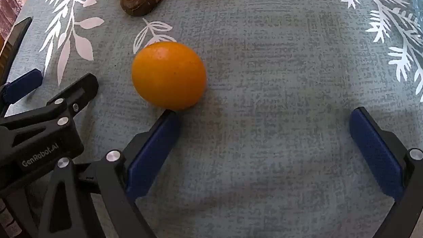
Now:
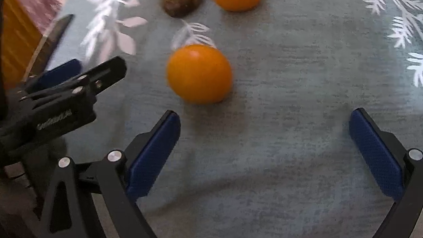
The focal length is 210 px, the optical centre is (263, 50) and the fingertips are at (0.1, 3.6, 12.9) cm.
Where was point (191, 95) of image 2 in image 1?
[162, 101]
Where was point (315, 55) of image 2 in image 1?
[292, 53]
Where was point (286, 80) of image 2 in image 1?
[263, 82]
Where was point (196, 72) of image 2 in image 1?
[168, 73]
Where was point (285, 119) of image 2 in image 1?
[266, 126]
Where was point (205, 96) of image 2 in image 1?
[179, 99]
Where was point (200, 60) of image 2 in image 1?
[171, 59]
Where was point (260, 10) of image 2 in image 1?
[228, 5]
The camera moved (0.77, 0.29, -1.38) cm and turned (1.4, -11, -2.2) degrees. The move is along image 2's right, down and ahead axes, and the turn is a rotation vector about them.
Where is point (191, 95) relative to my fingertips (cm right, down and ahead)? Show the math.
Match in image 1: (162, 101)
Lens distortion: too large to triangulate
Estimated depth ≈ 11.6 cm
Right of the camera ≈ -4.3 cm
Down from the camera ≈ 2.6 cm
From the fingertips = (right, down, depth) − fingertips = (-4.3, 2.6, 11.6) − (0.1, 3.6, 12.9) = (-4.4, -1.0, -1.3) cm
Would closing now pinch that exact spot? maybe
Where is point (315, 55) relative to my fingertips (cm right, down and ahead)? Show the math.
Match in image 1: (292, 53)
Lens distortion: small
Corrected for the turn = (292, 53) rotated by (-1.4, 11, 2.2) degrees = (335, 60)
Shift in x = 335 − 315 = 20 px
Pixels from centre = 335 − 263 = 72 px
Depth = (focal length × move right − pixels from centre × move ahead) / shift = (210 × 0.77 − 72 × (-1.38)) / 20 = (161.7 − (-99.36)) / 20 = 261.06 / 20 = 13.1 cm
Right of the camera = (x − centre x) × depth / focal length = (315 − 263) × 13.1 / 210 = 3.2 cm
Down from the camera = (y − centre y) × depth / focal length = (55 − 50) × 13.1 / 210 = 0.3 cm
From the fingertips = (right, down, depth) − fingertips = (3.2, 0.3, 13.1) − (0.1, 3.6, 12.9) = (3.1, -3.3, 0.2) cm
Would closing now pinch that exact spot? no
